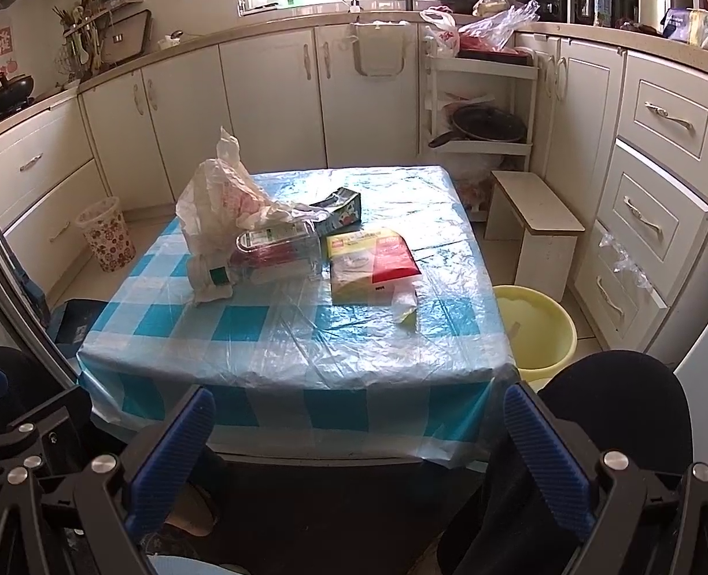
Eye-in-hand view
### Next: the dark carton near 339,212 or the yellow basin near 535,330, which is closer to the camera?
the dark carton

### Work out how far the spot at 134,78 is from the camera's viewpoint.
1.081m

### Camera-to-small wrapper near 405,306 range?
0.372m

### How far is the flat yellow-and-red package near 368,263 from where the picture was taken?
0.407m

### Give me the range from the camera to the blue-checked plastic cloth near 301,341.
0.348m

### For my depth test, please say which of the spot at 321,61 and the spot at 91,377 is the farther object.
the spot at 321,61

